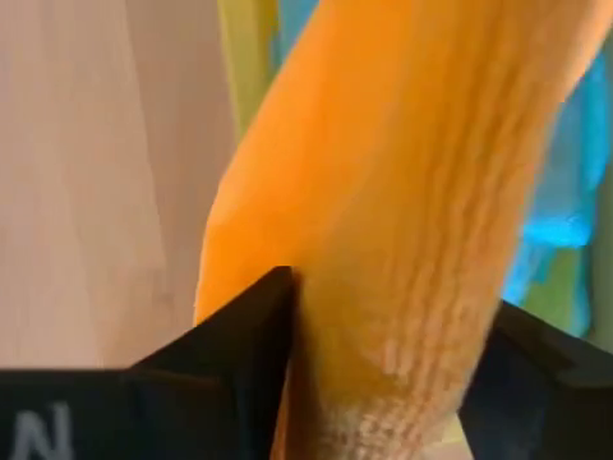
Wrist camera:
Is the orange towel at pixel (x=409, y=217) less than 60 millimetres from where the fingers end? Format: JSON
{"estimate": true}

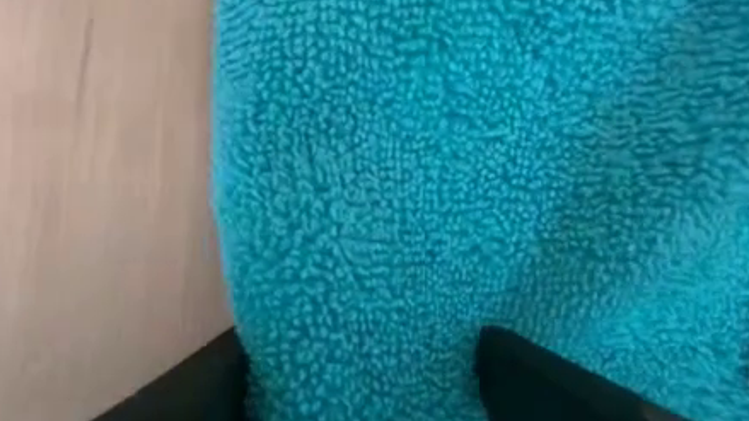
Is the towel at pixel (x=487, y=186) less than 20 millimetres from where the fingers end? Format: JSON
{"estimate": false}

